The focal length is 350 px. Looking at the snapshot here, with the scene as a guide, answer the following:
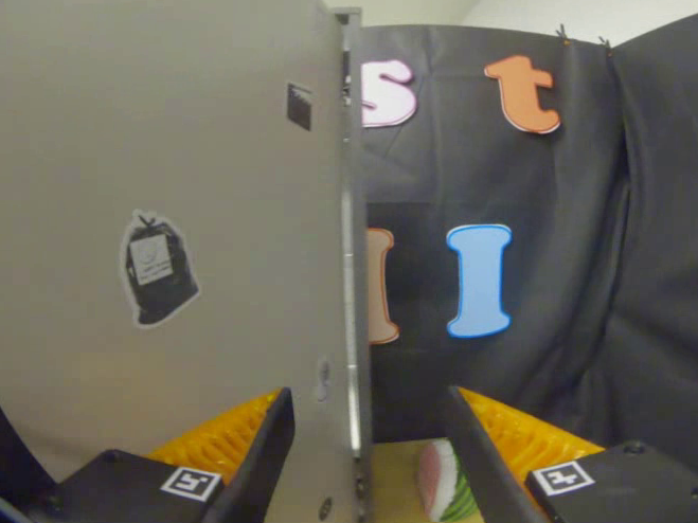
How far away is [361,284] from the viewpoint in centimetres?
37.2

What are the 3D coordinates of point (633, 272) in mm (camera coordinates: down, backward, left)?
(36, -654, -708)

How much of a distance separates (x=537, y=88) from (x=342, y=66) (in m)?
0.662

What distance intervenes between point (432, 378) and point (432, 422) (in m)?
0.162

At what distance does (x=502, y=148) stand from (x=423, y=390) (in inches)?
28.09

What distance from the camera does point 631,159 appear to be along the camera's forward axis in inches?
25.39

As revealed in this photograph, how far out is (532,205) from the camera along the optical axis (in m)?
0.738

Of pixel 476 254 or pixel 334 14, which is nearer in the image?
pixel 334 14

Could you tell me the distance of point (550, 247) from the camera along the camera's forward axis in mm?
736

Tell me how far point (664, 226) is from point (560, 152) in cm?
34.2

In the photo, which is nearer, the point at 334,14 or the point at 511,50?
the point at 334,14

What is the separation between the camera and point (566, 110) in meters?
0.692

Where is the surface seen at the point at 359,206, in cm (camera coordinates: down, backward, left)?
(-6.7, -36.6, -1.1)

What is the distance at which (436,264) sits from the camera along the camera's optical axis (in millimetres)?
778

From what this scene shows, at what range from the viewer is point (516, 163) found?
73.3 cm

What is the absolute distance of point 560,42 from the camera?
670 mm

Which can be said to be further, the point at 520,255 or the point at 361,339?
the point at 520,255

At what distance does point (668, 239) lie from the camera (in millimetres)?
551

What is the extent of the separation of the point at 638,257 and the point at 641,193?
0.192 meters

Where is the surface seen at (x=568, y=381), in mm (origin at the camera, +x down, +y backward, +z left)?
(390, -771, -600)

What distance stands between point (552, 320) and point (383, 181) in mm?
566
